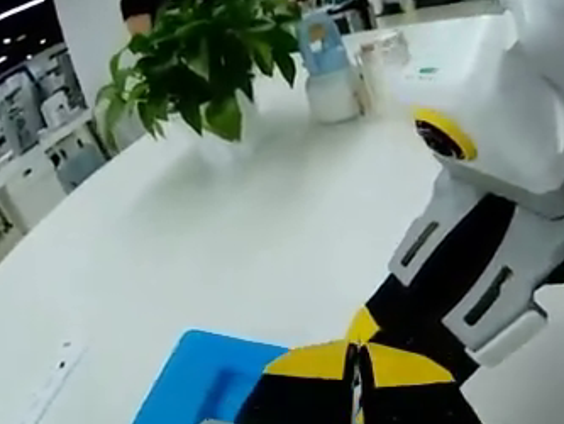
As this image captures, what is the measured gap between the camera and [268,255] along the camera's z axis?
408mm

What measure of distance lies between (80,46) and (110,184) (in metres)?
2.633

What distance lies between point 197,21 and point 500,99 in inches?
19.46

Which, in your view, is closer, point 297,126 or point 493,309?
point 493,309

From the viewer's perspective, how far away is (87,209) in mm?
747

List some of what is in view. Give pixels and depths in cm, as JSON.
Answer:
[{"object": "potted plant", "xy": [182, 77], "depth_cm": 50.2}]

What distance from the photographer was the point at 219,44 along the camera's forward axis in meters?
0.480

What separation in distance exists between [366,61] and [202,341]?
0.501m

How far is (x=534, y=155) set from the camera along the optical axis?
0.295 ft

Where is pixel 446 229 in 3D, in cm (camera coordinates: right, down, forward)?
(7.5, 1.0, 15.2)

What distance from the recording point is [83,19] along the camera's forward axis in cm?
240.3

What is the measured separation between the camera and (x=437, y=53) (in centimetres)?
11.0

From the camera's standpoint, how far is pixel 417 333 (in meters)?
0.157

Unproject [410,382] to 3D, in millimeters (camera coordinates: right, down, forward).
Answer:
(31, 46, 82)

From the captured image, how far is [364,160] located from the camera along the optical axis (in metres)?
0.503

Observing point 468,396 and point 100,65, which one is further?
point 100,65

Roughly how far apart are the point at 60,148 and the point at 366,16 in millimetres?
3539

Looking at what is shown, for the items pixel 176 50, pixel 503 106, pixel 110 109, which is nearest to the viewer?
pixel 503 106
